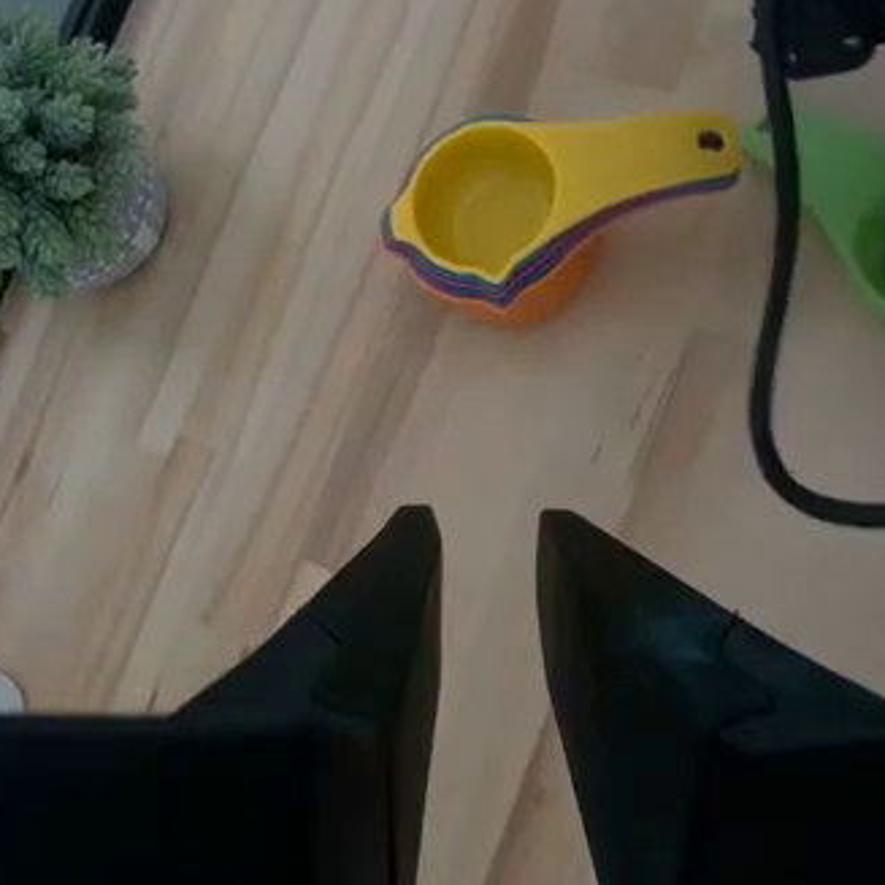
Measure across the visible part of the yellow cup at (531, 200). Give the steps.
Actual size ≈ 11.5 cm
Endpoints: (419, 281), (652, 114)
Size in the image = √((652 − 419)² + (281 − 114)²) = 287 px
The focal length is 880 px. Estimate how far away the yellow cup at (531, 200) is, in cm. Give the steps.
Distance = focal length × actual size ÷ size in the image = 880 × 11.5 ÷ 287 = 35.3 cm
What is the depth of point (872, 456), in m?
0.35
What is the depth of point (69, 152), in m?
0.40
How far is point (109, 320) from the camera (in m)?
0.50
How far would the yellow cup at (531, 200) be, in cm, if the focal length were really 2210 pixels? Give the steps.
Distance = focal length × actual size ÷ size in the image = 2210 × 11.5 ÷ 287 = 88.6 cm
